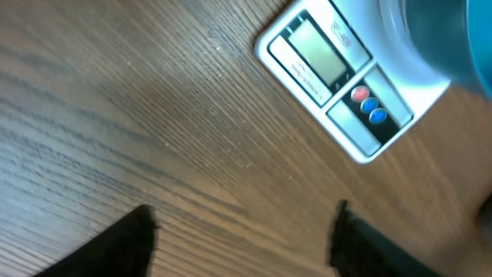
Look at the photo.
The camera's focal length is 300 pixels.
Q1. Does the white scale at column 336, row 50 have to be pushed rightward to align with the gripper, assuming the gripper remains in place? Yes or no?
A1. No.

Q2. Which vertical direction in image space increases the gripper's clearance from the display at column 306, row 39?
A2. Down.

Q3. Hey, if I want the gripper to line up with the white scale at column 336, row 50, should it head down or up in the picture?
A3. Up.

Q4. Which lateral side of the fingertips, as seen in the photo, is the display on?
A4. Right.

